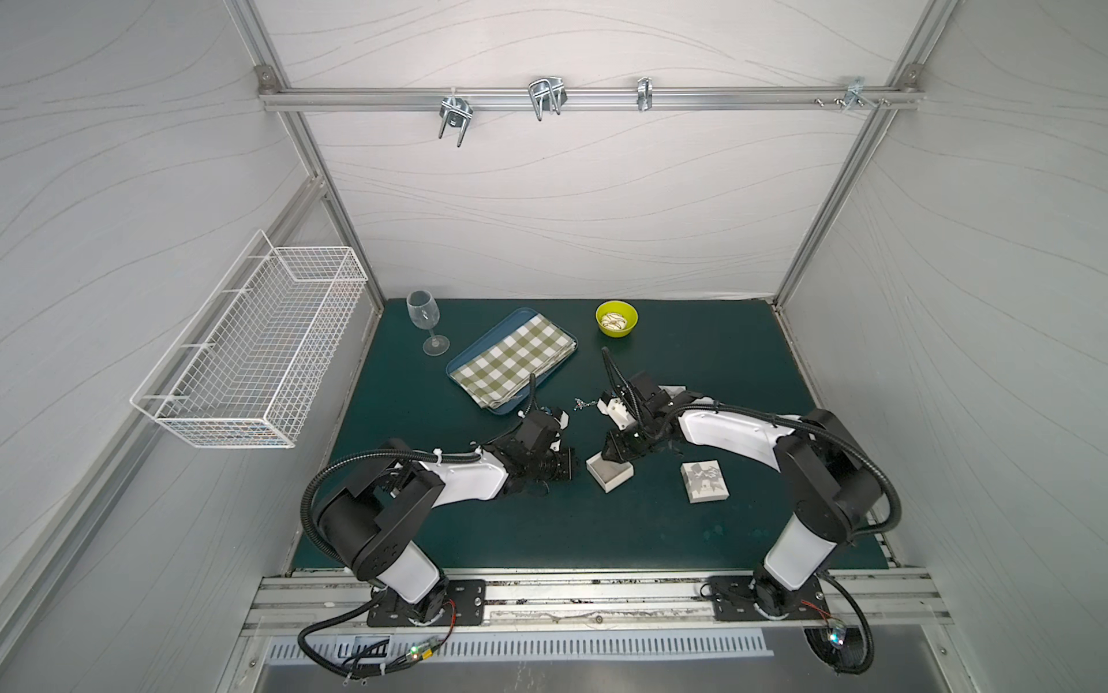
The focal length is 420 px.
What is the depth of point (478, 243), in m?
1.103
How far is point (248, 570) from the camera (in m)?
0.744
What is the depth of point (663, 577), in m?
0.791
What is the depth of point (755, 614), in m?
0.740
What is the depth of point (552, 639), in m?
0.721
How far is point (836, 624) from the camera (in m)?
0.729
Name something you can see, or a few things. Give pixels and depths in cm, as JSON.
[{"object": "green checked cloth", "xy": [504, 370], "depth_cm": 107.7}, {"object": "white wire basket", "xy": [251, 367], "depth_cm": 70.0}, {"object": "clear wine glass", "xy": [422, 308], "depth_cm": 99.7}, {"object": "white slotted cable duct", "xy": [354, 650], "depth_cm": 73.1}, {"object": "blue rectangular tray", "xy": [491, 339], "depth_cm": 114.1}, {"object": "white striped item in bowl", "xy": [613, 320], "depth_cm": 115.3}]
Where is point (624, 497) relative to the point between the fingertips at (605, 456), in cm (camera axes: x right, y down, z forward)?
3.6, 7.9, -2.5
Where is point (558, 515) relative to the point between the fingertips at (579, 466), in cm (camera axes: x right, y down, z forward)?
-4.4, 8.5, -5.2
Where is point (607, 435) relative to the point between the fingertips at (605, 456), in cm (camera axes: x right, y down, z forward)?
-0.4, -6.6, -9.3
